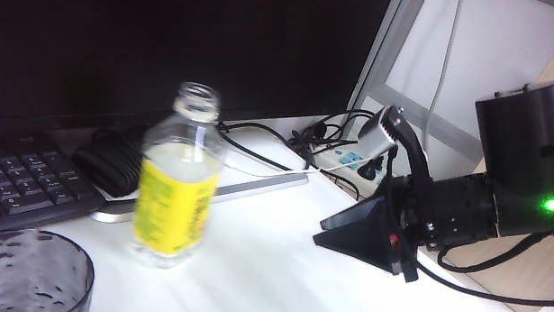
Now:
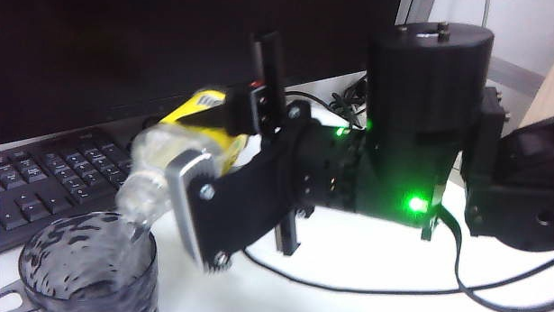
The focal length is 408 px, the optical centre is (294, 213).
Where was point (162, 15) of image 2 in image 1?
[133, 30]
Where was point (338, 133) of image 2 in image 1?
moved
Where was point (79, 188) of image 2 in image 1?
[11, 196]
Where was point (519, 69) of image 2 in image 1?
[464, 134]
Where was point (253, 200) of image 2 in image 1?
moved
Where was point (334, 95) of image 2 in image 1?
[294, 132]
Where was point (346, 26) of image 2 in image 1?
[314, 71]
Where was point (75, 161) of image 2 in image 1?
[10, 166]
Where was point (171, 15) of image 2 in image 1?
[142, 32]
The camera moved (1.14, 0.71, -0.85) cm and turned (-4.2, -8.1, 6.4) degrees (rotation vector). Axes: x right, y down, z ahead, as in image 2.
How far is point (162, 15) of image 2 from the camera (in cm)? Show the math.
Match in image 1: (133, 30)
Lens distortion: small
Corrected for the turn = (133, 30) rotated by (4.2, 8.1, -6.4) degrees = (172, 19)
Parallax in x = 172 - 162 = 10 px
Pixels from centre = 172 - 294 = -122 px
Depth = (focal length * move right - pixels from centre * move ahead) / parallax = (408 * 1.14 - (-122) * (-0.85)) / 10 = (465.12 - 103.7) / 10 = 361.42 / 10 = 36.1 cm
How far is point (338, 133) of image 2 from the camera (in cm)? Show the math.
Match in image 1: it moved, so can't triangulate
Depth: about 25.2 cm
